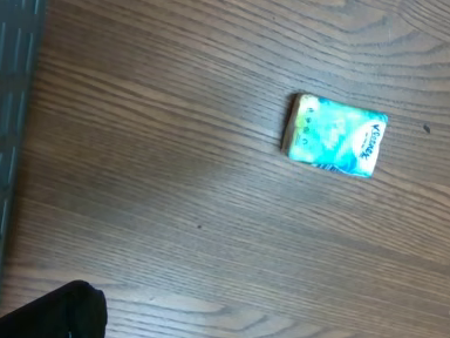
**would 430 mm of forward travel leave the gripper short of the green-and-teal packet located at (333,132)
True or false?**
false

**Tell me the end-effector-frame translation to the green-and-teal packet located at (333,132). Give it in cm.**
right: 4.0 cm, down: 3.2 cm and forward: 21.0 cm

